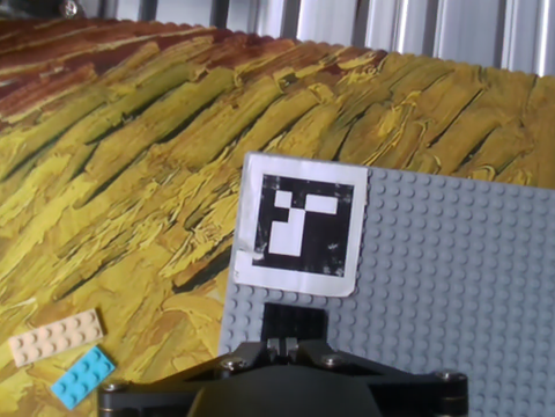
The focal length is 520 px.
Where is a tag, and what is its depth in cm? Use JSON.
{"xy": [301, 226], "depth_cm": 28.1}
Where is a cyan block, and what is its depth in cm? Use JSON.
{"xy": [81, 377], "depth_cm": 27.5}
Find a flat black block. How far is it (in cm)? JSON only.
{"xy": [295, 315], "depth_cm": 27.7}
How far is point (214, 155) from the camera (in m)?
0.29
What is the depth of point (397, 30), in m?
0.29
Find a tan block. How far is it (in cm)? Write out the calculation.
Location: (56, 337)
Endpoints: (11, 353), (99, 322)
Span in pixels = sqrt((99 - 11)^2 + (353 - 322)^2) = 93 px
Actual span: about 4.7 cm
Distance from the camera = focal length * actual span / span in pixels = 520 * 4.7 / 93 = 26.3 cm
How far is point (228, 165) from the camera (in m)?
0.29
